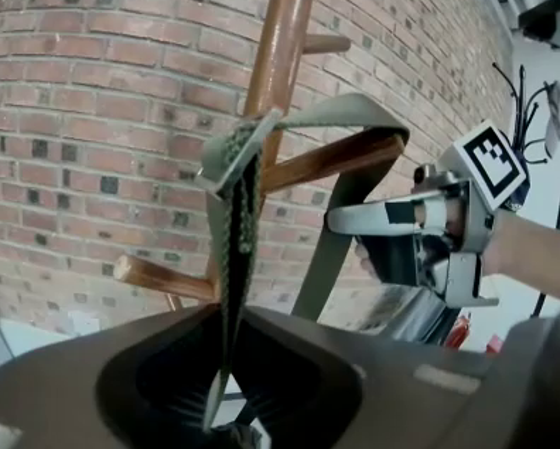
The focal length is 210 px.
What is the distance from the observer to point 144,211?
0.422 metres

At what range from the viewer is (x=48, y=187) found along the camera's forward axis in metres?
0.292

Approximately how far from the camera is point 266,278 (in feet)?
2.173

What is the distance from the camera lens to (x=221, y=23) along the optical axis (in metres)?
0.326

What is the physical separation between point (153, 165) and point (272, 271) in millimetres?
456

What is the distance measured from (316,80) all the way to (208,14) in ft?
0.960

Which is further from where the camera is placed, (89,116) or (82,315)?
(82,315)

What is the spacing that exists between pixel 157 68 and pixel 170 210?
0.317m

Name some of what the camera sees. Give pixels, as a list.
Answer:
- strap [236,221]

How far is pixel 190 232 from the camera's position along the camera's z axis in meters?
0.493

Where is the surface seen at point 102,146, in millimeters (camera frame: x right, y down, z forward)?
(-363, -161, 323)

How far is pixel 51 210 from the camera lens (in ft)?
1.026

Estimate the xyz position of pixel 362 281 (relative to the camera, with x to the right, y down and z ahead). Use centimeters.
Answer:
(34.0, 23.0, 87.6)

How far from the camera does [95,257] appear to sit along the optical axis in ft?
1.332

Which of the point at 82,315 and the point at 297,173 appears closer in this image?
the point at 297,173

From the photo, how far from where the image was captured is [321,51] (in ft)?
0.509

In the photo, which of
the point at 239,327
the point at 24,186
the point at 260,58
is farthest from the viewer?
the point at 24,186

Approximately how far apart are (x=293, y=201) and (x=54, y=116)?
61.6cm
